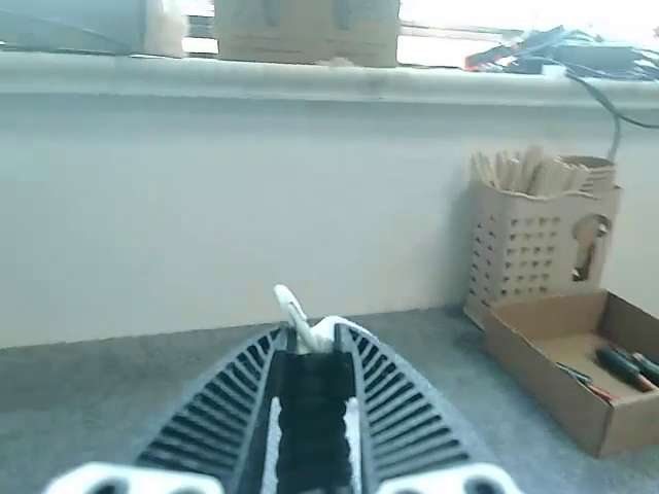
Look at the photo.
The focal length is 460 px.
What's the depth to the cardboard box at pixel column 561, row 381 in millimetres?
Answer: approximately 441 mm
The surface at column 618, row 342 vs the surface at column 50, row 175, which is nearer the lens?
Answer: the surface at column 50, row 175
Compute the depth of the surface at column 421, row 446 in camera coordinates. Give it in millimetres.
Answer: approximately 87 mm
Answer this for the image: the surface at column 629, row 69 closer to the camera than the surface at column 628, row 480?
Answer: no
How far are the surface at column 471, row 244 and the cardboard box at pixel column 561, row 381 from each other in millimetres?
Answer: approximately 248 mm
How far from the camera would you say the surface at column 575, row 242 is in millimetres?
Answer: approximately 592 mm
